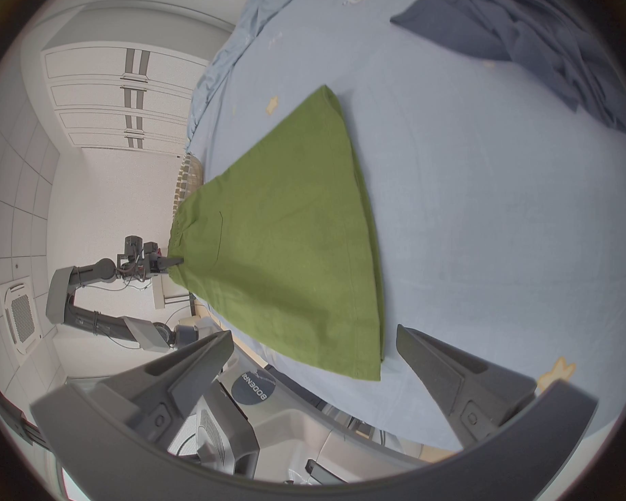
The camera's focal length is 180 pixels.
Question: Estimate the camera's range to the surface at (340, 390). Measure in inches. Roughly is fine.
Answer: Roughly 6 inches

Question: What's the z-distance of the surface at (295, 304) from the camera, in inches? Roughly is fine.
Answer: Roughly 7 inches

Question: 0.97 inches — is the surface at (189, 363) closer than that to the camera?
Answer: No

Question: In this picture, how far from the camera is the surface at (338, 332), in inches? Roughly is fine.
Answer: Roughly 6 inches

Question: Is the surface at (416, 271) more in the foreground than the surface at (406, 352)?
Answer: No

